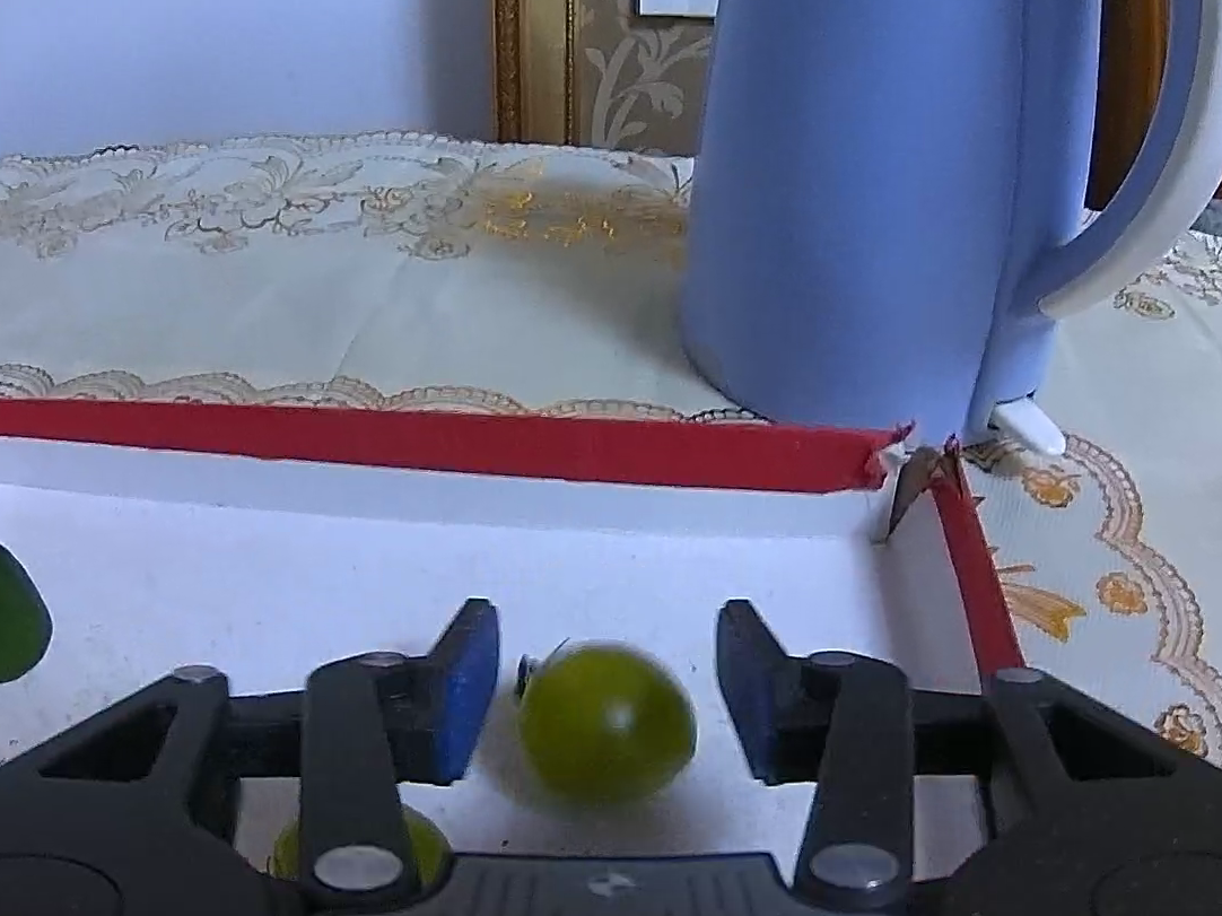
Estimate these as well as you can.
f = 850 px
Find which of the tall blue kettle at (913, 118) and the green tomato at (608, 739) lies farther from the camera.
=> the tall blue kettle
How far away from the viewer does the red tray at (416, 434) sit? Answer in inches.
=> 9 inches from the camera.
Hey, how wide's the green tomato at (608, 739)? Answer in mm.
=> That'd be about 30 millimeters.
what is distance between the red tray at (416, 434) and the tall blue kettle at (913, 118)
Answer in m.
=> About 0.16 meters.
